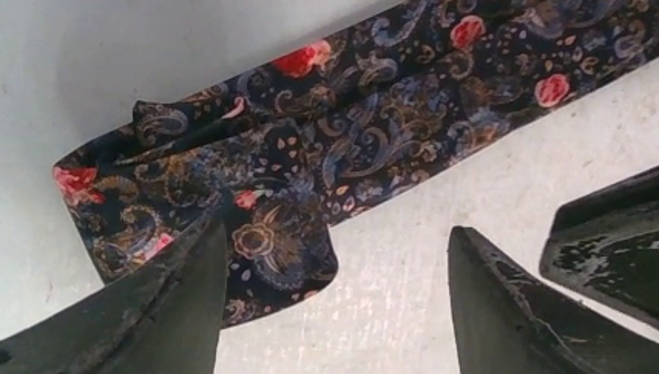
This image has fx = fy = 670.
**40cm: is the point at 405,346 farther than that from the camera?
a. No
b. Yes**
a.

